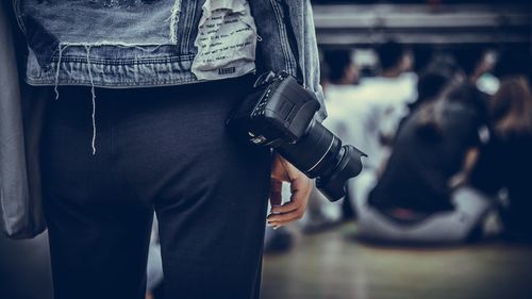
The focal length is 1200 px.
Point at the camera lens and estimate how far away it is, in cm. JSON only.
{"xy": [323, 160], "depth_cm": 194.4}
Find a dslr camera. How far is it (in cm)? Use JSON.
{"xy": [296, 132], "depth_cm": 187.2}
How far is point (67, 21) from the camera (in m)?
1.868
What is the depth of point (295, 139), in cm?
187.5
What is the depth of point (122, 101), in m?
1.861
